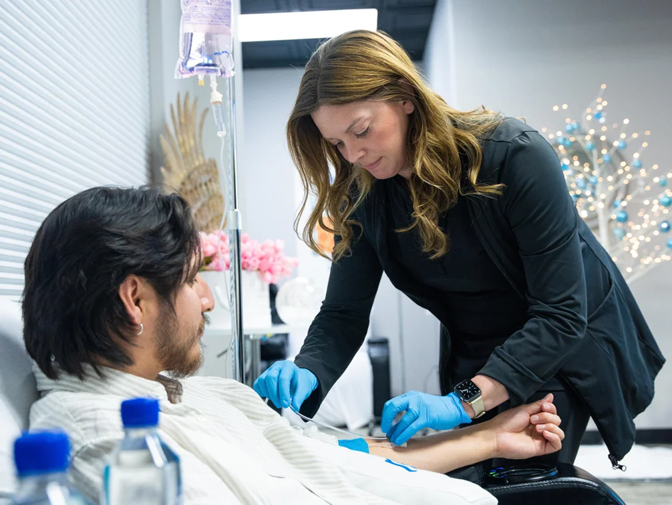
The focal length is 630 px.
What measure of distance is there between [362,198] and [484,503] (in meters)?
0.72

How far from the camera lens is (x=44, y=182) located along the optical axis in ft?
5.95

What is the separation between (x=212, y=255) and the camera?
2.23 meters

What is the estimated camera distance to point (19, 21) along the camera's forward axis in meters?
1.74

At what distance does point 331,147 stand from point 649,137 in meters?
3.24

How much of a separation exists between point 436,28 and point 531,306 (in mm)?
3734

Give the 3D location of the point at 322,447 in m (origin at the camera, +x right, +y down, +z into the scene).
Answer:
(-0.02, 0.32, 1.04)

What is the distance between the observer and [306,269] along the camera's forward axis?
521cm

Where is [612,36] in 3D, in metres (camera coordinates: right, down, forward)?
(1.76, -1.38, 4.00)

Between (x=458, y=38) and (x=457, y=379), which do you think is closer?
(x=457, y=379)

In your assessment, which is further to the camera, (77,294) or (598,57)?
(598,57)

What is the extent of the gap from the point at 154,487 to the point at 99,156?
2.07m

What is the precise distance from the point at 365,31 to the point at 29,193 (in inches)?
41.0

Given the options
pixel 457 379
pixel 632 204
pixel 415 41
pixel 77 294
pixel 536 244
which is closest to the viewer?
pixel 77 294

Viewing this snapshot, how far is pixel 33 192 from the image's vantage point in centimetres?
175

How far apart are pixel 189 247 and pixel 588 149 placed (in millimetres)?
3335

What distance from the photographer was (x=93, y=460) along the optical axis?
70cm

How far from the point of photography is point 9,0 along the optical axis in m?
1.69

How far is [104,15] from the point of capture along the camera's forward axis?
2.46 m

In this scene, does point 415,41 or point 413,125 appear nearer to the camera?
point 413,125

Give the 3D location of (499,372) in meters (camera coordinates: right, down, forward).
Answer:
(0.31, 0.23, 1.19)

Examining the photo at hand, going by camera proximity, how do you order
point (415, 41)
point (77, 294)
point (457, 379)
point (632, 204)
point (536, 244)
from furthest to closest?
1. point (415, 41)
2. point (632, 204)
3. point (457, 379)
4. point (536, 244)
5. point (77, 294)

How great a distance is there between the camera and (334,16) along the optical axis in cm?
417
